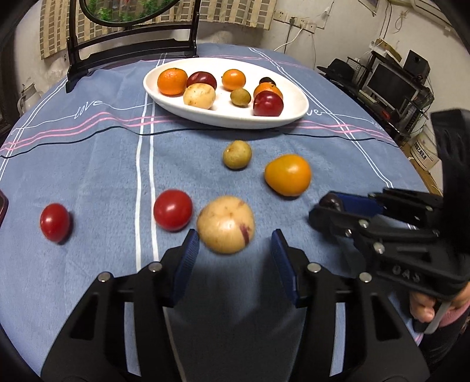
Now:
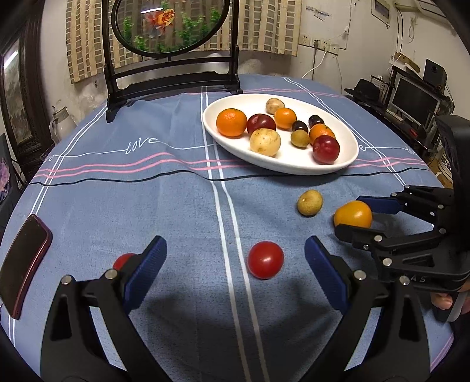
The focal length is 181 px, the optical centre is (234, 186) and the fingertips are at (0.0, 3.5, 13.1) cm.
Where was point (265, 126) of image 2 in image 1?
[203, 82]
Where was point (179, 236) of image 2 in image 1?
[101, 186]
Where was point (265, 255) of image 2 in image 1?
[169, 203]
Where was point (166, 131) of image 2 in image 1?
[115, 94]
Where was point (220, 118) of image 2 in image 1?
[160, 77]
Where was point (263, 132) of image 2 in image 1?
[195, 86]
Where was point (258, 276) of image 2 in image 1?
[162, 226]
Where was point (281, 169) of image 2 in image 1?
[208, 120]
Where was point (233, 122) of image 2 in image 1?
[172, 80]
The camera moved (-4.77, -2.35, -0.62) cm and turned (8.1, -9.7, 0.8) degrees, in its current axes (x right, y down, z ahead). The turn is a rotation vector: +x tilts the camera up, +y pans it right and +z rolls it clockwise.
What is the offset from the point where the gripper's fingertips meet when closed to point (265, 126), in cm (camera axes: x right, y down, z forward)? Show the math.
In image 1: (203, 82)
Lens distortion: too large to triangulate
Depth ≈ 23.3 cm
Right of the camera ≈ 4.2 cm
Down from the camera ≈ -8.1 cm
Offset = (right, down, depth) - fingertips = (4.2, -8.1, 23.3) - (0.0, 3.5, 13.1) = (4.2, -11.6, 10.2) cm
If I closed now, would that point be between the fingertips? no
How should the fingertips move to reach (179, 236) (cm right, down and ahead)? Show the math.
In image 1: (101, 186)
Lens distortion: too large to triangulate
Depth ≈ 15.6 cm
Right of the camera ≈ -5.0 cm
Down from the camera ≈ 4.6 cm
Offset = (right, down, depth) - fingertips = (-5.0, 4.6, 15.6) - (0.0, 3.5, 13.1) = (-5.0, 1.1, 2.5) cm
If I closed now, would that point be between the fingertips? no
